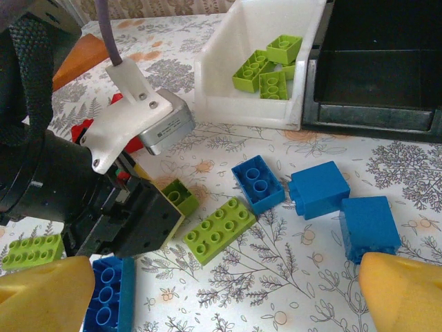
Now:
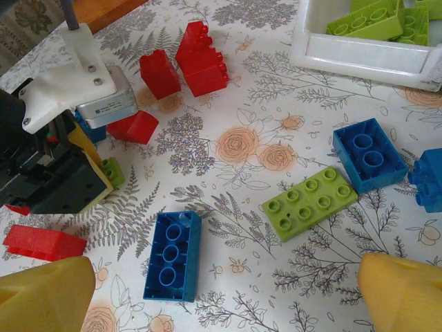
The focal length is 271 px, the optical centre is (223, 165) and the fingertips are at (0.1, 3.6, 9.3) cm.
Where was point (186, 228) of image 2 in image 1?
[120, 270]
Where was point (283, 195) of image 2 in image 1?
[198, 226]
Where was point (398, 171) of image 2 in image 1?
[278, 192]
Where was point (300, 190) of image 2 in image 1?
[211, 219]
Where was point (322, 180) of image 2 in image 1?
[227, 209]
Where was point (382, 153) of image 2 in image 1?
[268, 180]
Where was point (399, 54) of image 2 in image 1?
[269, 107]
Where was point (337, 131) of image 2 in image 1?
[233, 168]
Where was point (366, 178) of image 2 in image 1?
[255, 201]
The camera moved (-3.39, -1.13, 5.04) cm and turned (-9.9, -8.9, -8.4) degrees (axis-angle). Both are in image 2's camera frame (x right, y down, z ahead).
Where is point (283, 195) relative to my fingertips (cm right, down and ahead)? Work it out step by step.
Same point in image 1: (198, 226)
Lens distortion: small
With the camera's turn undone = (198, 226) rotated by (9.9, 8.9, 8.4) degrees = (235, 177)
Disparity in x = 235 - 283 = -48 px
Pixels from centre = 235 - 223 = 12 px
Depth = (focal length * move right - pixels from centre * move ahead) / disparity = (271 * (-3.39) - 12 * 5.04) / (-48) = (-918.69 - 60.48) / (-48) = -979.17 / (-48) = 20.4 cm
Right of the camera = (x - centre x) * depth / focal length = (283 - 223) * 20.4 / 271 = 4.5 cm
Down from the camera = (y - centre y) * depth / focal length = (195 - 165) * 20.4 / 271 = 2.3 cm
From the fingertips = (right, down, depth) - fingertips = (4.5, 2.3, 20.4) - (0.1, 3.6, 9.3) = (4.4, -1.3, 11.1) cm
Is that point where the fingertips would close? no
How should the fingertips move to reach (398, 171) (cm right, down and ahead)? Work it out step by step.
Same point in image 1: (278, 192)
Lens distortion: small
With the camera's turn undone = (278, 192) rotated by (9.9, 8.9, 8.4) degrees = (322, 157)
Disparity in x = 322 - 398 = -76 px
Pixels from centre = 322 - 223 = 99 px
Depth = (focal length * move right - pixels from centre * move ahead) / disparity = (271 * (-3.39) - 99 * 5.04) / (-76) = (-918.69 - 498.96) / (-76) = -1417.65 / (-76) = 18.7 cm
Right of the camera ≈ 12.3 cm
Down from the camera ≈ 0.4 cm
From the fingertips = (right, down, depth) - fingertips = (12.3, 0.4, 18.7) - (0.1, 3.6, 9.3) = (12.2, -3.2, 9.4) cm
Is that point where the fingertips would close? no
